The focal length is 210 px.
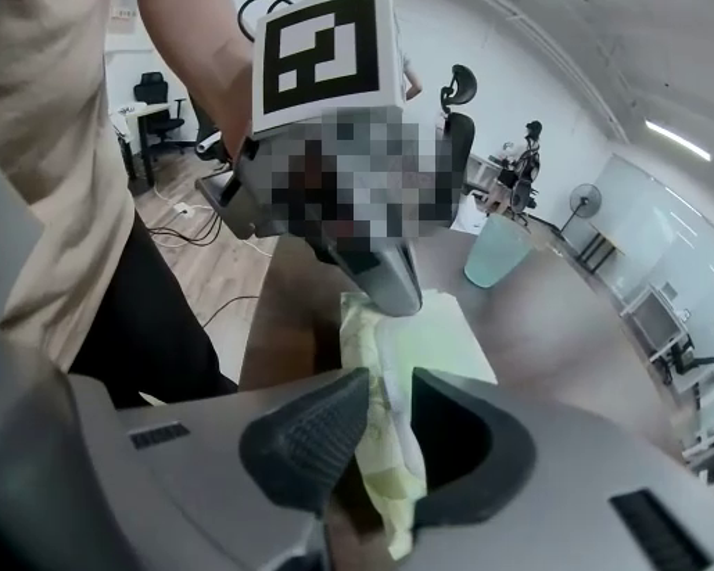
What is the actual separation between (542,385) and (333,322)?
26.2 cm

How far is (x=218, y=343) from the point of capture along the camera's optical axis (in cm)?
91.0

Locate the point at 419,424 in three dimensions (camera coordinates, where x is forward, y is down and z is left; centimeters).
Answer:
(7.8, 6.0, -2.5)

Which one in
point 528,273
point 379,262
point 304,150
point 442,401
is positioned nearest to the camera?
point 442,401

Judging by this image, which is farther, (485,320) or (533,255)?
(533,255)

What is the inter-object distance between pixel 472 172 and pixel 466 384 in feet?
12.004

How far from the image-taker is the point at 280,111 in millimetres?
86

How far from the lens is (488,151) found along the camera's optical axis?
8.426 ft

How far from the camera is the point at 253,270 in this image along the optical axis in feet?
4.014

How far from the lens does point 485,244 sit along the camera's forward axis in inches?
10.16

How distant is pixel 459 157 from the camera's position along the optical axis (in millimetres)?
689

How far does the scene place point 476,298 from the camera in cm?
27.1

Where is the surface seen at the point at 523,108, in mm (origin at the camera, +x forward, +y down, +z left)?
(1981, -2791, -2556)

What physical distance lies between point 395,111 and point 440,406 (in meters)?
0.124

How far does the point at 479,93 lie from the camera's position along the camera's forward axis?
6.424ft

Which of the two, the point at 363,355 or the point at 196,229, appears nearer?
the point at 363,355

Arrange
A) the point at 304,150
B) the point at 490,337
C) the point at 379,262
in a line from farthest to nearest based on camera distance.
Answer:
the point at 490,337 → the point at 379,262 → the point at 304,150

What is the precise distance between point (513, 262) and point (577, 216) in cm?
551.6

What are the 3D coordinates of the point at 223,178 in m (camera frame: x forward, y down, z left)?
(0.145, -0.084, 0.110)

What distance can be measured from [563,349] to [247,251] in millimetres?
1533

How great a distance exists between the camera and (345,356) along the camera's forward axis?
141 mm

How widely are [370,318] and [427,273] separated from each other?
17.1 centimetres
